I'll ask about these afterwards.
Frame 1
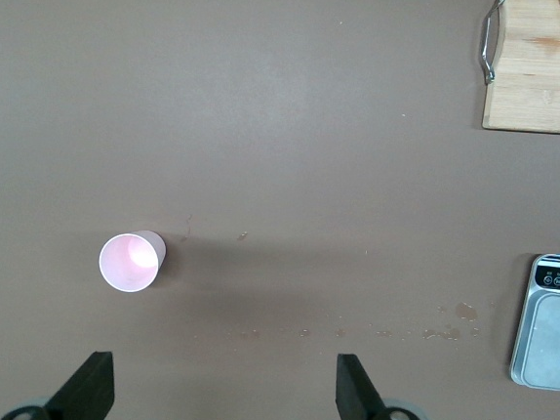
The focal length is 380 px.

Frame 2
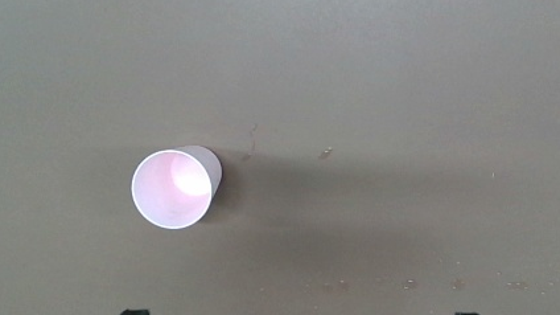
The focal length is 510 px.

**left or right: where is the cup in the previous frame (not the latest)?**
left

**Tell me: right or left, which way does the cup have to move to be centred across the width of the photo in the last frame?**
right

